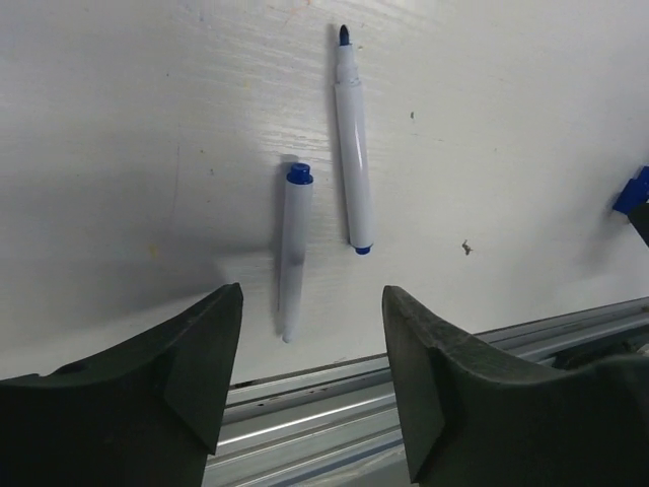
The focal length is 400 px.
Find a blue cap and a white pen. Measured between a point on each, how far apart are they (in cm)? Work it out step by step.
Blue cap: at (298, 175), depth ≈ 14.0 cm
White pen: at (350, 107), depth ≈ 13.7 cm
Gap across the image ≈ 2.9 cm
Depth gap = 14.0 − 13.7 = 0.3 cm
Straight-line distance = √(gap across the image² + depth gap²) = √(2.9² + 0.3²) = 2.9 cm
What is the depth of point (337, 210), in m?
0.16
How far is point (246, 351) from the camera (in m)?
0.18
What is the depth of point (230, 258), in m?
0.15
